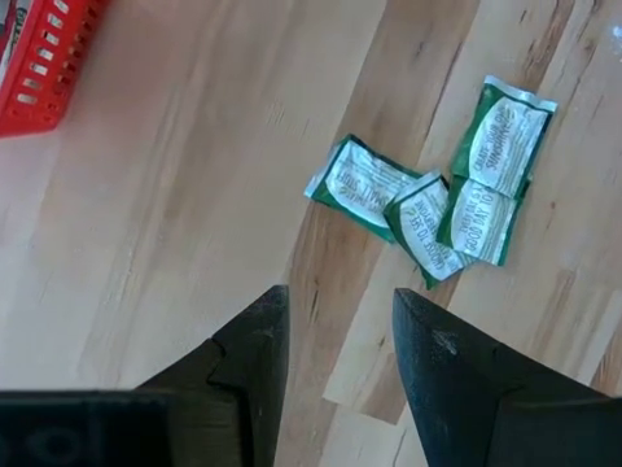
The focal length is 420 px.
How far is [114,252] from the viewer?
8.77 inches

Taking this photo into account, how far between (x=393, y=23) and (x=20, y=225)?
0.222 meters

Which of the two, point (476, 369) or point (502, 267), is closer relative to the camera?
point (476, 369)

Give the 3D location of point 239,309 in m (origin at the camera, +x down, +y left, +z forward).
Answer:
(0.040, 0.038, 0.224)

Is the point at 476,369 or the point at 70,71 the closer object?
the point at 476,369

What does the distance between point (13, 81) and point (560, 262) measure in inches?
10.45

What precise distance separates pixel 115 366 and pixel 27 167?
0.116 meters

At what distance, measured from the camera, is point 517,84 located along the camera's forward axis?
0.697 feet

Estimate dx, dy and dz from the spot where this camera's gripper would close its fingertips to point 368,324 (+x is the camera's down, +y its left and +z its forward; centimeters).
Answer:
(2.8, -2.1, 11.3)

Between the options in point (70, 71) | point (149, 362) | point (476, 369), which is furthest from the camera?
point (149, 362)

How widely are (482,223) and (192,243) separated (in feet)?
0.491

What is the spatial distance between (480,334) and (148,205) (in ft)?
0.613

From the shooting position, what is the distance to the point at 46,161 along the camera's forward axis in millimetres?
220

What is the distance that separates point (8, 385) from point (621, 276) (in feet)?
1.105

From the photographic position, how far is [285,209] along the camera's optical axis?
0.719 ft

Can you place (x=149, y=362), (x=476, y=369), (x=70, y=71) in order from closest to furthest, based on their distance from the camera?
(x=476, y=369) < (x=70, y=71) < (x=149, y=362)

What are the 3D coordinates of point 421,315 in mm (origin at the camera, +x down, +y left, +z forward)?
(18, -24, 90)

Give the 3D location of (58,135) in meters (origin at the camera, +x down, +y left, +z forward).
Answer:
(-0.051, 0.133, 0.219)

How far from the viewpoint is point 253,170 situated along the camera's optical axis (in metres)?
0.218

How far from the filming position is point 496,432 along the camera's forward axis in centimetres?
6.1

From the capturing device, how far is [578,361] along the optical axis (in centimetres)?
22.1

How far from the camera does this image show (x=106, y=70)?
216mm

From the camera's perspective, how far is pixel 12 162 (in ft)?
0.724

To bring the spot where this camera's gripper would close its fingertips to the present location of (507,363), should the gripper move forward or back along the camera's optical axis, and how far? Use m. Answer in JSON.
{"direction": "back", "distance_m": 0.042}

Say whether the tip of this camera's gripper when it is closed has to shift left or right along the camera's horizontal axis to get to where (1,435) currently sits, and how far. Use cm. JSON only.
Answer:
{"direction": "left", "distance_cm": 3.6}

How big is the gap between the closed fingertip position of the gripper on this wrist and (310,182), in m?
0.118
